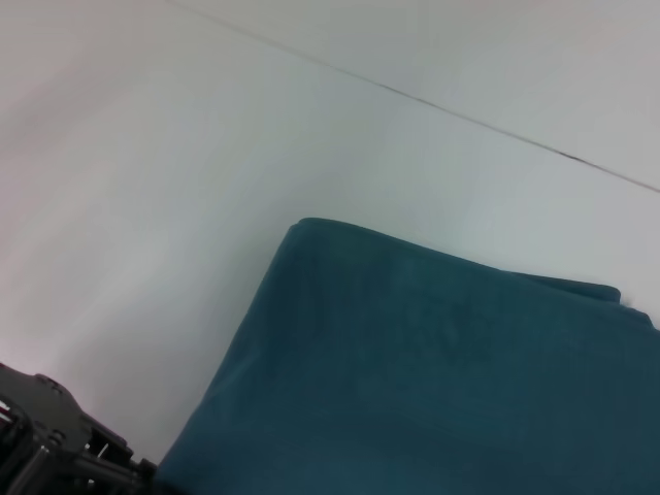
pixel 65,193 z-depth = 42.9 centimeters
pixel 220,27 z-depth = 52.3 centimeters
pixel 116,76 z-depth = 49.7 centimeters
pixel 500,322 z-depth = 33.6 centimeters
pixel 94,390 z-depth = 34.1 centimeters
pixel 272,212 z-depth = 40.3 centimeters
